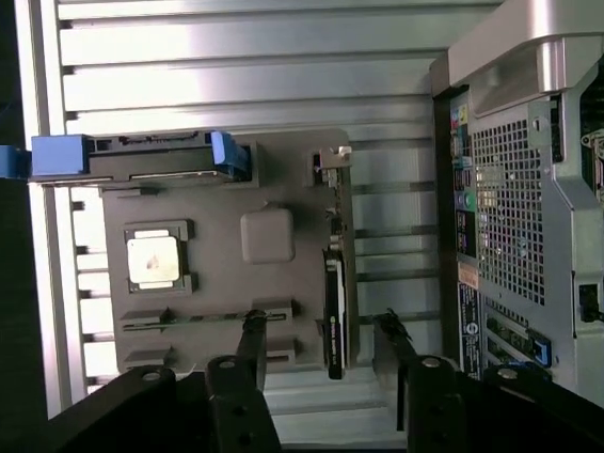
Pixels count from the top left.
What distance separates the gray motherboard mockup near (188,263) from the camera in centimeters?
37.1
